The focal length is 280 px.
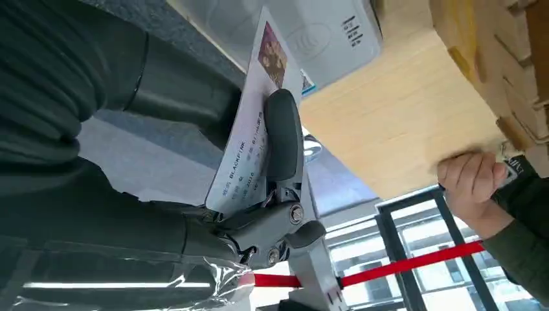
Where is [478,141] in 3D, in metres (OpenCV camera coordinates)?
(0.318, -0.025, 0.433)

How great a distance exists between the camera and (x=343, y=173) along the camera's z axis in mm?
2201

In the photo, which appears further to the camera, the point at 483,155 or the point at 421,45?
the point at 483,155

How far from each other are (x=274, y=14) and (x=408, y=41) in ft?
0.430

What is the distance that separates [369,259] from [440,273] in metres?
0.683

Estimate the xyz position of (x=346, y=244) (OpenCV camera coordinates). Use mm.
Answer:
(836, 1027, 3287)

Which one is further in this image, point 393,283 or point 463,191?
point 393,283

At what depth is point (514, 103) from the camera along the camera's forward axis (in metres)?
0.144

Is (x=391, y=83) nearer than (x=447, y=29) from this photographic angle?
No

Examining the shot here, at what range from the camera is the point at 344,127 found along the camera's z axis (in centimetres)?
32.0

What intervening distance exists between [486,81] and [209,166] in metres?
1.710

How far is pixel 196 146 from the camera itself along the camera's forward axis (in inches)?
61.79

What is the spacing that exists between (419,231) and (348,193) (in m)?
1.019

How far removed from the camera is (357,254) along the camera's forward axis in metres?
3.189

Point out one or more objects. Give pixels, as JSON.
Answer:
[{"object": "card", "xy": [249, 142]}]

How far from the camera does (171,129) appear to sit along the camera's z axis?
55.25 inches

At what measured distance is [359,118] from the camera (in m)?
0.310

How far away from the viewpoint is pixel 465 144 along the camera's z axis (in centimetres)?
43.2
